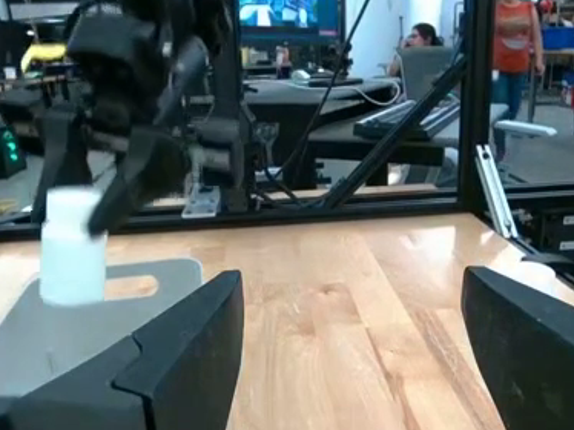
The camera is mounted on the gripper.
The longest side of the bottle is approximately 0.07 m.
